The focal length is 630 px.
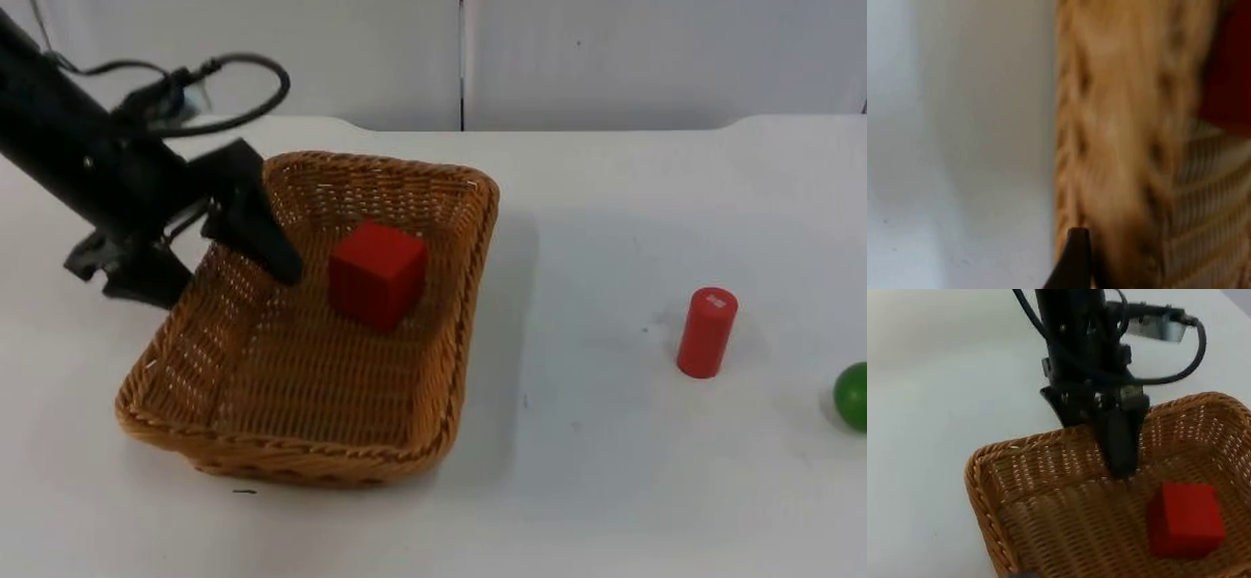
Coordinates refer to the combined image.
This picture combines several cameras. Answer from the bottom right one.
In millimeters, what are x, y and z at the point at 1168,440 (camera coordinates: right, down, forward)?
(111, 7, 654)

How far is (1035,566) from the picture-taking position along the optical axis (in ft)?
1.84

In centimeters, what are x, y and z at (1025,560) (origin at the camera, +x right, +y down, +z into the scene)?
(-3.0, 11.3, 56.3)

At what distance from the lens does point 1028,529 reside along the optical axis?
0.58m

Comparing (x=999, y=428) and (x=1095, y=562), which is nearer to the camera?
(x=1095, y=562)

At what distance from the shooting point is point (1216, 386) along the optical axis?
29.87 inches

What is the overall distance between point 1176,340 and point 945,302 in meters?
0.33

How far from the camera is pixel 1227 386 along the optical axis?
2.498 ft

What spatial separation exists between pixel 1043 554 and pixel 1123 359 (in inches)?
7.36

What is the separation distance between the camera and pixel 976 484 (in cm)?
54.1

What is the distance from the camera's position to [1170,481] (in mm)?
644

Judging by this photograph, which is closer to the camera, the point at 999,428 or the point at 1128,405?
the point at 1128,405

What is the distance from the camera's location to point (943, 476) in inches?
24.33

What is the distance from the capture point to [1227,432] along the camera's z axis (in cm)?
65.3

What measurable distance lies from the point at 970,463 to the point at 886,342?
0.817ft

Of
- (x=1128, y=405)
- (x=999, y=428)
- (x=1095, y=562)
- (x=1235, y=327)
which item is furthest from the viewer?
(x=1235, y=327)

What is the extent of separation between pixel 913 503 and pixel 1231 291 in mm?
518
